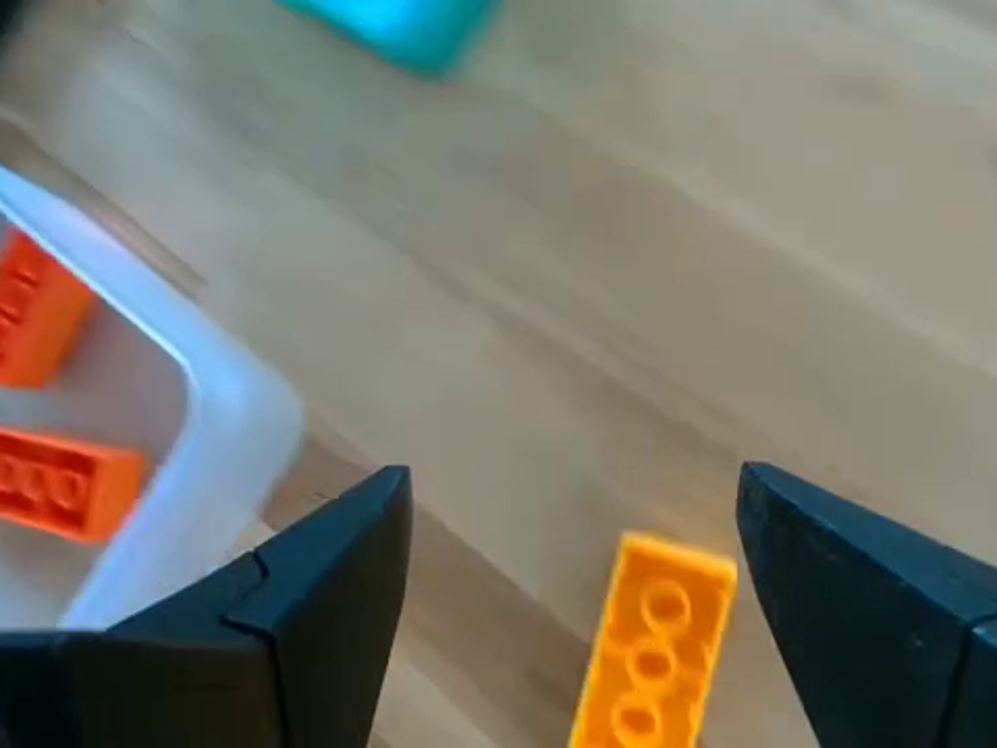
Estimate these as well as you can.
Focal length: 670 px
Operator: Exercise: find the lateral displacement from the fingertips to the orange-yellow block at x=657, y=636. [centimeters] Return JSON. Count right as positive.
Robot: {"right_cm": 2.8}
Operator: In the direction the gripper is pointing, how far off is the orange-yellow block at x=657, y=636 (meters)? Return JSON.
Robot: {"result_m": 0.052}
